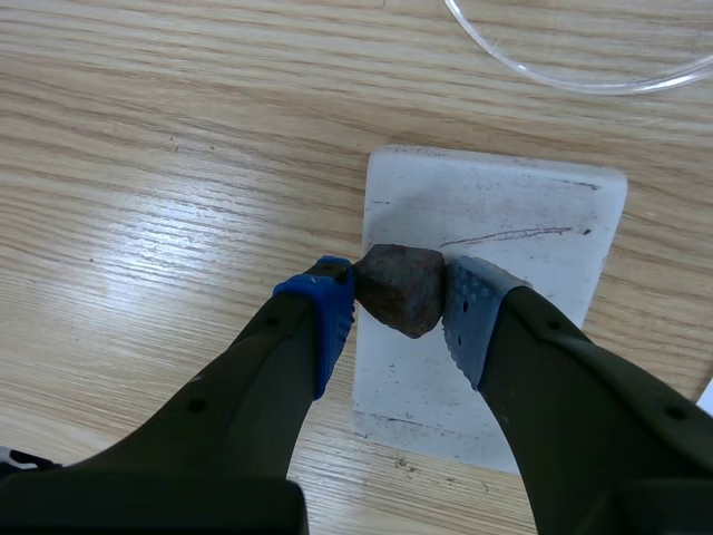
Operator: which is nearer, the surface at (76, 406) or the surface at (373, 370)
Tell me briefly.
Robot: Looks like the surface at (373, 370).
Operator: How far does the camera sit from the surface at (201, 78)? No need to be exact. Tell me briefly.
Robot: Maybe 124 millimetres.
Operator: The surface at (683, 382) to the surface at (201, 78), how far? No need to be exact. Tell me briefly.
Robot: 169 millimetres or so.
